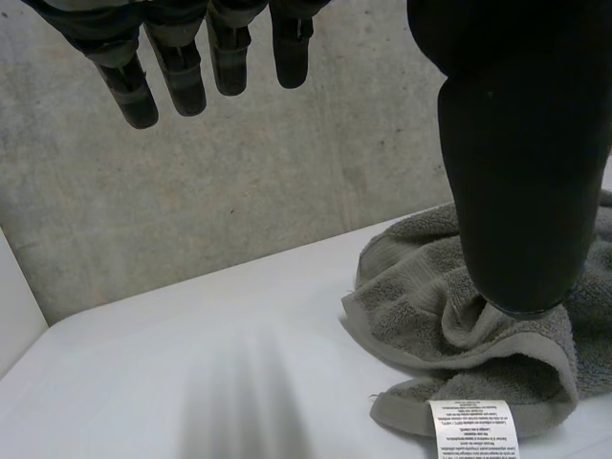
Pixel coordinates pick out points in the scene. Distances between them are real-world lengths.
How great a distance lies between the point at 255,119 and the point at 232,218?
0.597ft

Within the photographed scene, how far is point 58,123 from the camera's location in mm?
591

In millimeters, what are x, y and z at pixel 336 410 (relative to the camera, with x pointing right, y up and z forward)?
(26, -157, 330)

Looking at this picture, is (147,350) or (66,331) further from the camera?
(66,331)

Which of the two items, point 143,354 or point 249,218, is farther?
point 249,218

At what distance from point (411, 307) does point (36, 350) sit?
1.795ft

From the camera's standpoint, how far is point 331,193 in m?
0.720

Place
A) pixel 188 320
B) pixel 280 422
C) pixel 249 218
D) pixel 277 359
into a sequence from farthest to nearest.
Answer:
pixel 249 218 > pixel 188 320 > pixel 277 359 > pixel 280 422

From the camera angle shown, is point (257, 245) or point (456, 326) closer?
point (456, 326)

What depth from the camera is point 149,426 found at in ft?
1.167

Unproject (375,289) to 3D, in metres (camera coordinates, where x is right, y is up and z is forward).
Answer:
(0.073, -0.061, 0.403)

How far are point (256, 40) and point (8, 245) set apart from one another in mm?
528

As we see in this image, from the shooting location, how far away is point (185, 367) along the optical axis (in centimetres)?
43.4

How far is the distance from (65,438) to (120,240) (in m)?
0.356

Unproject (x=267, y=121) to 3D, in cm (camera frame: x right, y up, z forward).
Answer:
(-7.0, 19.6, 66.4)

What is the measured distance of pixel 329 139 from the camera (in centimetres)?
69.6

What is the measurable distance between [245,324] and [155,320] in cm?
16.0

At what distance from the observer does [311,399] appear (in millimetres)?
348

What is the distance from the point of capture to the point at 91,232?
2.092 feet

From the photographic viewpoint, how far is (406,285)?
1.269 feet

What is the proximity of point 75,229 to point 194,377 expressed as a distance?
383mm

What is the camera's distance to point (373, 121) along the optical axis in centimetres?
70.8

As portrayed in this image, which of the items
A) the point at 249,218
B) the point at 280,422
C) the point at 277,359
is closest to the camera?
the point at 280,422
